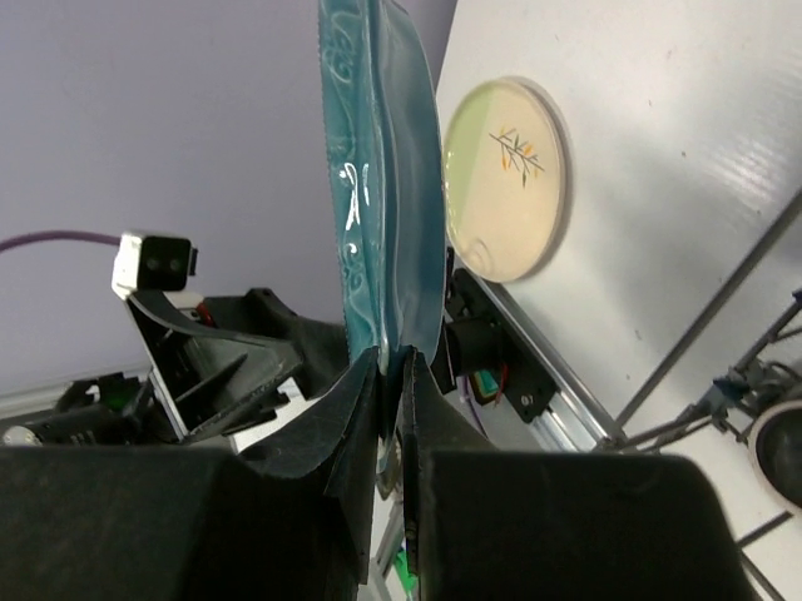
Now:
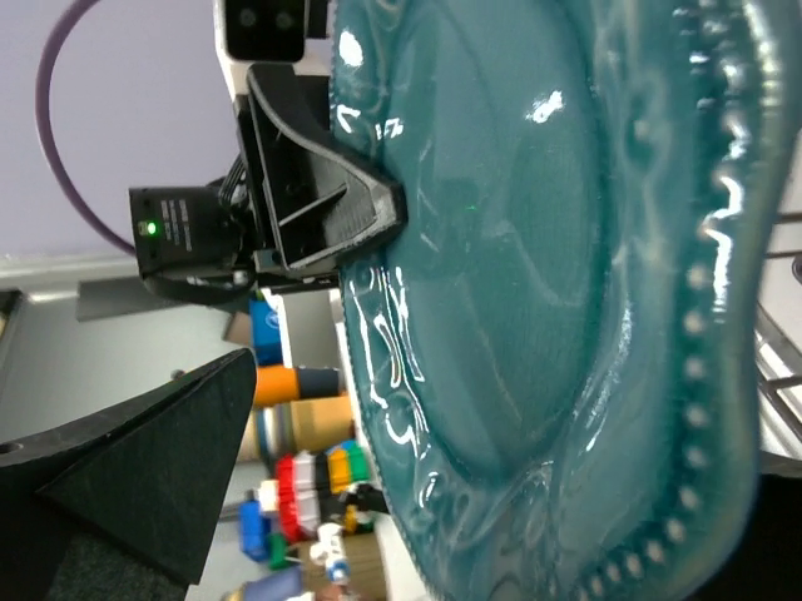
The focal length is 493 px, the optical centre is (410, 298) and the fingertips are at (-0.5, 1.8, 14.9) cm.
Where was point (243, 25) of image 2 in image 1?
[149, 268]
